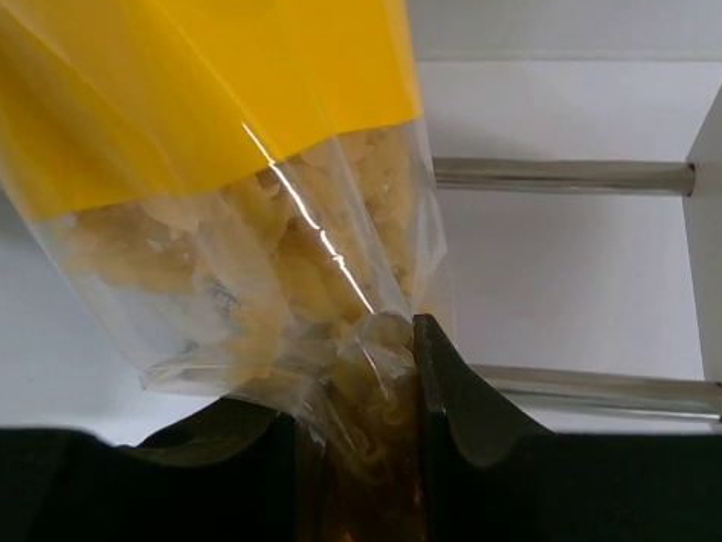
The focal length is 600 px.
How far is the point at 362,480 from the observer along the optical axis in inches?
3.78

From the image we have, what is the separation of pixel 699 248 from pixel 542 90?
20.4 centimetres

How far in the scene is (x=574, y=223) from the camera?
0.478m

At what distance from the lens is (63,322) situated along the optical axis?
29.3 cm

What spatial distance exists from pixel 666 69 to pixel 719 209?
0.199 m

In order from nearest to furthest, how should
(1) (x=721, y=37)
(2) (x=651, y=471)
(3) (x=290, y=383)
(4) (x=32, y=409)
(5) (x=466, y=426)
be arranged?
(2) (x=651, y=471)
(5) (x=466, y=426)
(3) (x=290, y=383)
(4) (x=32, y=409)
(1) (x=721, y=37)

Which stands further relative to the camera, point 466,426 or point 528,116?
point 528,116

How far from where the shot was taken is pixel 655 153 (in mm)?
480

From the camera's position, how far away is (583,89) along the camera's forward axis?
0.509m

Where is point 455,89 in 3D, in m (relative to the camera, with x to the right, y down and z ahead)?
(0.086, -0.164, 0.532)

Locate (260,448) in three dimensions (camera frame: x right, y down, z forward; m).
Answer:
(-0.012, 0.021, 0.072)

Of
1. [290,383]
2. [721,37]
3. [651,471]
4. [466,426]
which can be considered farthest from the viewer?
[721,37]

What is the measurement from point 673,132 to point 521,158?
0.128m

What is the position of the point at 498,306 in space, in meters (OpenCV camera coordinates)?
(0.111, 0.028, 0.478)

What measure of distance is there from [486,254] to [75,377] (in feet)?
1.023

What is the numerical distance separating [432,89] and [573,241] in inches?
7.35

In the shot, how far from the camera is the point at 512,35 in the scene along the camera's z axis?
1.640ft

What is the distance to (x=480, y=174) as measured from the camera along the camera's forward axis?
0.440 meters

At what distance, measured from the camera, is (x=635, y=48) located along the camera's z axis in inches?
19.31

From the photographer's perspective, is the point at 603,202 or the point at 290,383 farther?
the point at 603,202

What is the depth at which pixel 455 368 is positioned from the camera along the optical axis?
10.5 cm

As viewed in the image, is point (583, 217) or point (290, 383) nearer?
point (290, 383)

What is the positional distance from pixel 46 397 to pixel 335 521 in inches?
9.35
